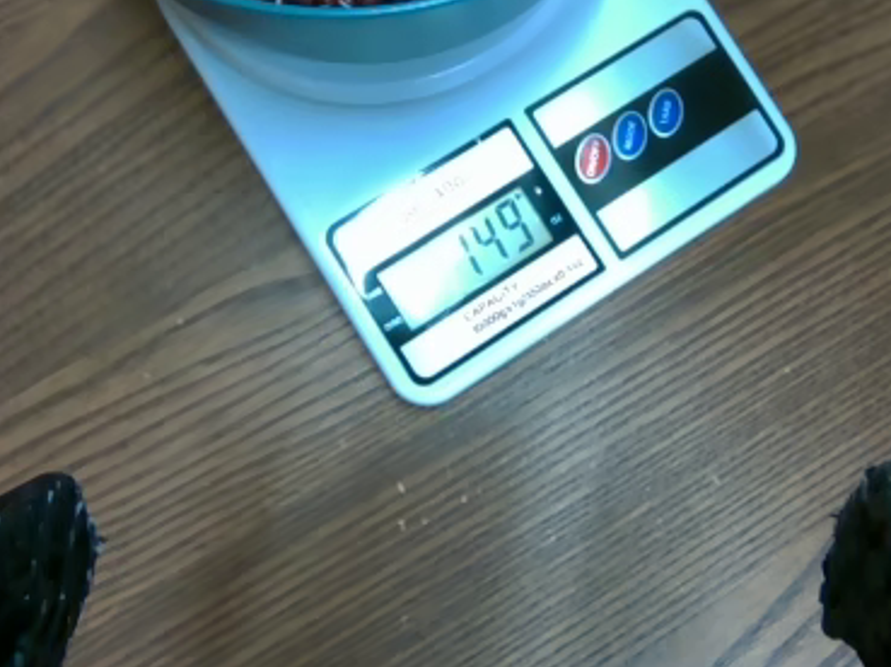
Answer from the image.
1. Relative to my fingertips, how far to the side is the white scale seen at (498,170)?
right by 7 mm
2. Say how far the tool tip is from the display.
151 mm
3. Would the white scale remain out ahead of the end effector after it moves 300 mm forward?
no
